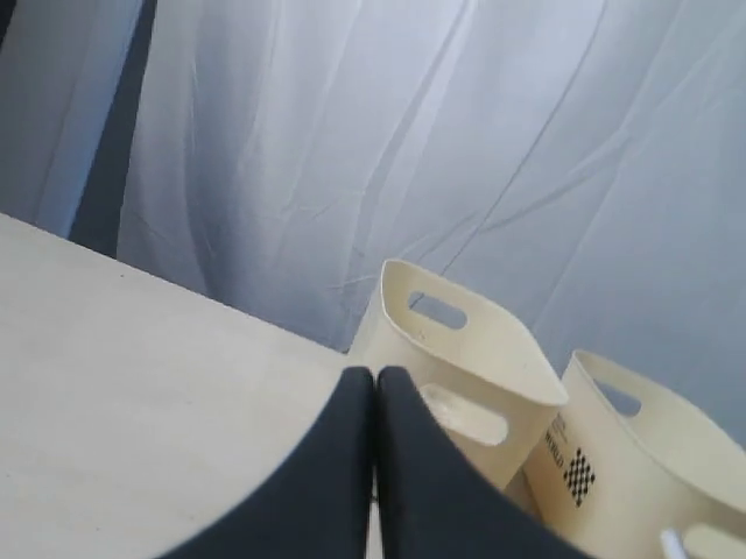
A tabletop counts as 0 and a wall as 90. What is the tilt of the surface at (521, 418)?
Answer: About 84 degrees.
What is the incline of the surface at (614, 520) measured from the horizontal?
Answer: About 85 degrees.
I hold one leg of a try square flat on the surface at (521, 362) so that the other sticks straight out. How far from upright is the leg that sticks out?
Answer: About 83 degrees.
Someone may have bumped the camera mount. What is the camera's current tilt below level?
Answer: About 16 degrees.
